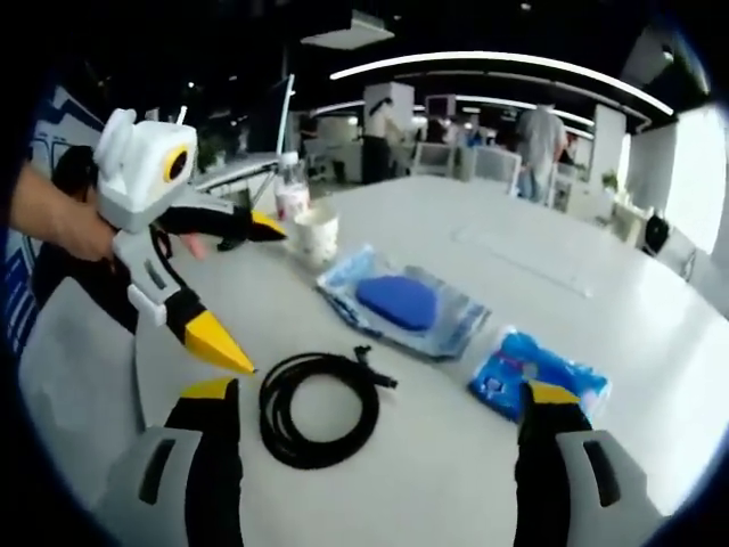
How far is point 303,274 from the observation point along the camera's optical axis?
1.197 ft

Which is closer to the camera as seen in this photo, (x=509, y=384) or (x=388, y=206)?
(x=509, y=384)

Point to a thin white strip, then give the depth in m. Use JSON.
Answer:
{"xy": [524, 256], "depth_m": 0.408}

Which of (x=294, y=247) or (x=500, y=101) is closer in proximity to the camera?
(x=294, y=247)

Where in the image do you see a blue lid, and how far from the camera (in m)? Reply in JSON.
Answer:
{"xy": [404, 302], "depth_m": 0.290}

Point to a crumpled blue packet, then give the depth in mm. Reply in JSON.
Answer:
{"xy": [535, 370], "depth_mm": 184}

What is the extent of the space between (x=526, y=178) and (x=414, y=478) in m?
2.636

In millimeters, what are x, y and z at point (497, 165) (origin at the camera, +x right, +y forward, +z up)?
(1075, 1787, 988)

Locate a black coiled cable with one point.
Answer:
(319, 405)

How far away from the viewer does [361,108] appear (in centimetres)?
475.9

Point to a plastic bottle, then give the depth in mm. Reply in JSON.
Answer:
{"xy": [293, 194], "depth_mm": 357}

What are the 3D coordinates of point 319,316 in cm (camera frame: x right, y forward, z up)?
(-6.9, 28.7, -4.8)

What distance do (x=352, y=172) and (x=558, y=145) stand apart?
11.144 feet

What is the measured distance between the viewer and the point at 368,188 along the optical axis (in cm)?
81.6

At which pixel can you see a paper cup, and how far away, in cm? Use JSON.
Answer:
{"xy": [316, 234], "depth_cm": 32.4}

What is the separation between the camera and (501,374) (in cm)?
19.4

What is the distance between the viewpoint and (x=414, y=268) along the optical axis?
1.138 feet

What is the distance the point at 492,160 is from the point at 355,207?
5.888ft

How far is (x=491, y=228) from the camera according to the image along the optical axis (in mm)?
521

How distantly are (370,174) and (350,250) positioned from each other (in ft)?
11.139

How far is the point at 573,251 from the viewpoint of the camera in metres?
0.440

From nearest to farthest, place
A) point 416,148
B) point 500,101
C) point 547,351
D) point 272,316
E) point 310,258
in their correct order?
point 547,351 < point 272,316 < point 310,258 < point 416,148 < point 500,101

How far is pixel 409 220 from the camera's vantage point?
547 millimetres
